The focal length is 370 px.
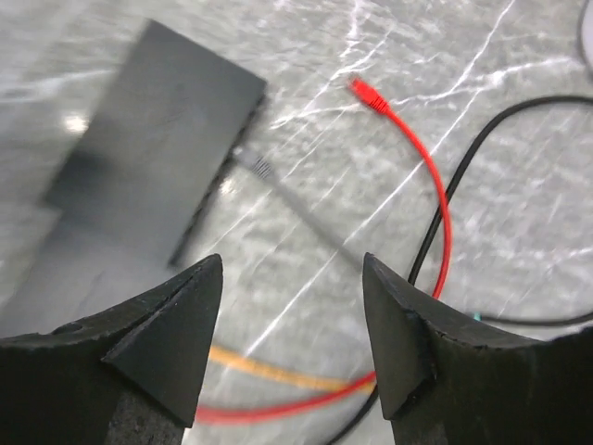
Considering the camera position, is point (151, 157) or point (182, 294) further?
point (151, 157)

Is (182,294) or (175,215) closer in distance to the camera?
(182,294)

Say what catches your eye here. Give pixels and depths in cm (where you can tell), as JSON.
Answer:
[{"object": "black cable", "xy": [460, 173]}, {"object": "loose red plug", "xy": [368, 93], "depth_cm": 30.2}, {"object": "orange cable", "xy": [278, 371]}, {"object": "grey plug", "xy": [262, 168], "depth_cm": 29.8}]

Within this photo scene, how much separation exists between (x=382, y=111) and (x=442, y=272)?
0.145 m

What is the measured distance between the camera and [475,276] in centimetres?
31.6

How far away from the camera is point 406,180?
1.031 feet

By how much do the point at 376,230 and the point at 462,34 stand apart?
0.200m

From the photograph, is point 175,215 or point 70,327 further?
point 175,215

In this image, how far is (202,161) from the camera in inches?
10.52

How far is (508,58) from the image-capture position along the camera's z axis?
0.337 m

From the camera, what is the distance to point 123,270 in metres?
0.254

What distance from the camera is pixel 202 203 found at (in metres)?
0.270

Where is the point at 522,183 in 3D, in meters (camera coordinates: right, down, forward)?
(0.199, -0.034, 0.329)

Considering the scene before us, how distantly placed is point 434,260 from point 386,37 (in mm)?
201

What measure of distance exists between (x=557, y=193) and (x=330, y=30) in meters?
0.254

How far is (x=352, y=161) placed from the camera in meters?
0.309

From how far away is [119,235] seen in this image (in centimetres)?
25.6

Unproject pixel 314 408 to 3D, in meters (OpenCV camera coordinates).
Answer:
(0.009, 0.150, 0.289)
